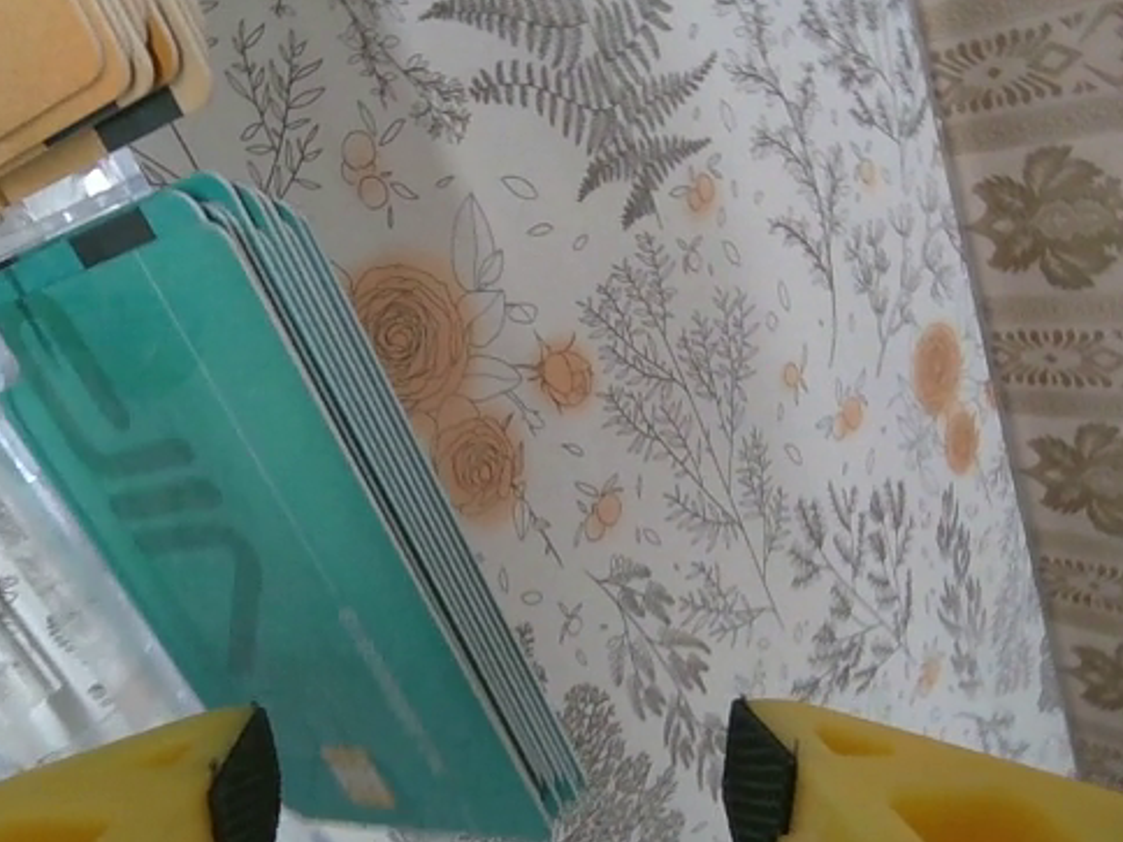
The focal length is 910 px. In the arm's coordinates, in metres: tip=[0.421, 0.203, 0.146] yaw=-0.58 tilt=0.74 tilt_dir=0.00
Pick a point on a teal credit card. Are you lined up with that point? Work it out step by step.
Teal credit card: pixel (293, 576)
Spot straight below the gripper: (411, 694)
Gap right in the image ≈ -0.010 m
Gap up in the image ≈ 0.014 m
Image right, in the arm's axes = (cos(yaw), sin(yaw)) = (cos(-0.58), sin(-0.58)) = (0.836, -0.548)
Image up, in the arm's axes = (-sin(yaw), cos(yaw)) = (0.548, 0.836)
Move = gap right × image right + gap up × image up = -0.010 × (0.836, -0.548) + 0.014 × (0.548, 0.836) = (-0.001, 0.017) m
New position = tip + move = (0.421, 0.203) + (-0.001, 0.017) = (0.420, 0.220) m
Distance to move = √((-0.001)² + 0.017²) = 0.017 m
Lined up (within 0.02 m)? 0.017 < 0.02, so yes
